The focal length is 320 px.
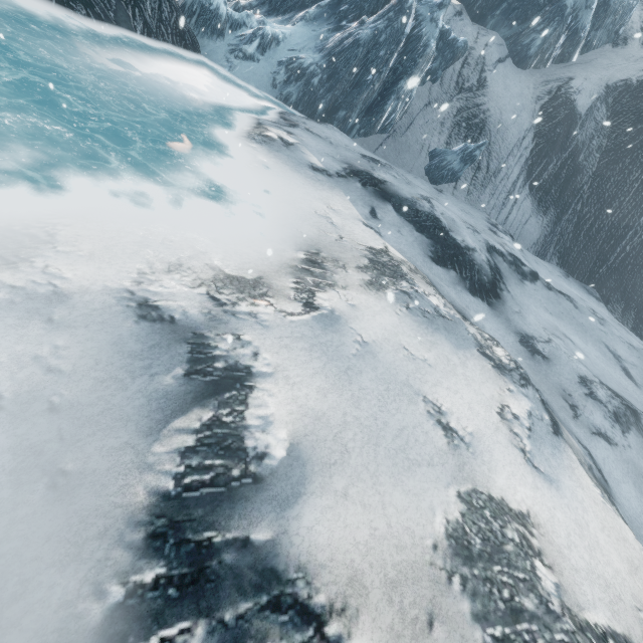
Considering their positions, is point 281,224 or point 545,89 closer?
point 281,224

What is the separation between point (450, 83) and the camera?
13906 mm

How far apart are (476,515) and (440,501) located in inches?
10.7

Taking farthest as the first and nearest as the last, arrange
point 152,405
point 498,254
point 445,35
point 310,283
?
point 445,35, point 498,254, point 310,283, point 152,405

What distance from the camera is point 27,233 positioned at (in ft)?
8.50

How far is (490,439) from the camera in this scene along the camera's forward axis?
9.90 feet

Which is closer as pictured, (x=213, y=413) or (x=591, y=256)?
(x=213, y=413)

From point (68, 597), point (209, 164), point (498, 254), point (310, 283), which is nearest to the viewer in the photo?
point (68, 597)

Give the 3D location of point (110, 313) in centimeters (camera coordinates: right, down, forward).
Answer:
(-155, -6, 236)

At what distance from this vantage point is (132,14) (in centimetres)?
752

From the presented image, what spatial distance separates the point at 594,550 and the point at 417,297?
295 cm

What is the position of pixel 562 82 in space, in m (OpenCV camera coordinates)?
(10.84, -10.75, 14.48)

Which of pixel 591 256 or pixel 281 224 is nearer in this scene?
pixel 281 224

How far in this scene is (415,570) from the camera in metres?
1.89

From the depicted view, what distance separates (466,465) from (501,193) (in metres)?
13.6

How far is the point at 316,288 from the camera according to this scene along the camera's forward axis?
3709 mm

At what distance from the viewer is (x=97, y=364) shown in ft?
6.89

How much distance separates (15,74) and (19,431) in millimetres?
5511

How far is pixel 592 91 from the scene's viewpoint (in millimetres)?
14398

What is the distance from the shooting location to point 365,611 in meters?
1.65

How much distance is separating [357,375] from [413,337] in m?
1.13

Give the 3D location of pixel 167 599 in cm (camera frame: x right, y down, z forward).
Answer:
(-71, 129, 149)

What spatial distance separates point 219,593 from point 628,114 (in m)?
21.5
